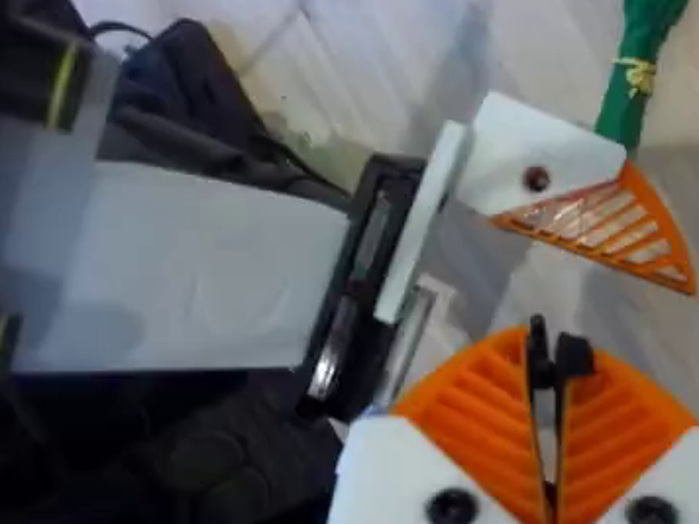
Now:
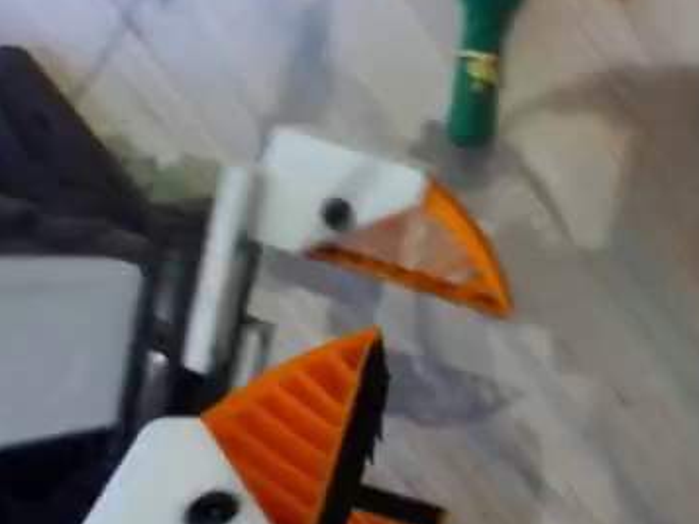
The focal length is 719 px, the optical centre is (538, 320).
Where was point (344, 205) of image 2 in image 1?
[543, 173]
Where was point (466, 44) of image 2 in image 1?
[625, 52]
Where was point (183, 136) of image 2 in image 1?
[336, 117]
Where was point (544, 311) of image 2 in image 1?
[664, 323]
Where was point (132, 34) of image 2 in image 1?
[304, 19]
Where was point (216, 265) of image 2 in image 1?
[423, 218]
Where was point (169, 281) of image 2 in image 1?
[374, 229]
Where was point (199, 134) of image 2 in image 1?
[351, 118]
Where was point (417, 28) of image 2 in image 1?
[577, 35]
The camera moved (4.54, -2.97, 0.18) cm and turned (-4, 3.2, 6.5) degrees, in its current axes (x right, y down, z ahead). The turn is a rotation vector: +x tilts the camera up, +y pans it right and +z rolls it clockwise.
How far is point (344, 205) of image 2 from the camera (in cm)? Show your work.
Same point in image 1: (543, 173)
Lens distortion: small
Corrected for the turn = (543, 173) rotated by (4, -3.2, -6.5) degrees = (483, 122)
Shift in x = 483 - 344 = 139 px
Pixels from centre = 483 - 538 = -55 px
Depth = (focal length × move right - pixels from centre × move ahead) / shift = (719 × 4.54 - (-55) × 0.18) / 139 = (3264.26 - (-9.9)) / 139 = 3274.16 / 139 = 23.6 cm
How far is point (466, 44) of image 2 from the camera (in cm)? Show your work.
Same point in image 1: (625, 52)
Lens distortion: small
Corrected for the turn = (625, 52) rotated by (4, -3.2, -6.5) degrees = (552, -12)
Shift in x = 552 - 466 = 86 px
Pixels from centre = 552 - 538 = 14 px
Depth = (focal length × move right - pixels from centre × move ahead) / shift = (719 × 4.54 - 14 × 0.18) / 86 = (3264.26 - 2.52) / 86 = 3261.74 / 86 = 37.9 cm
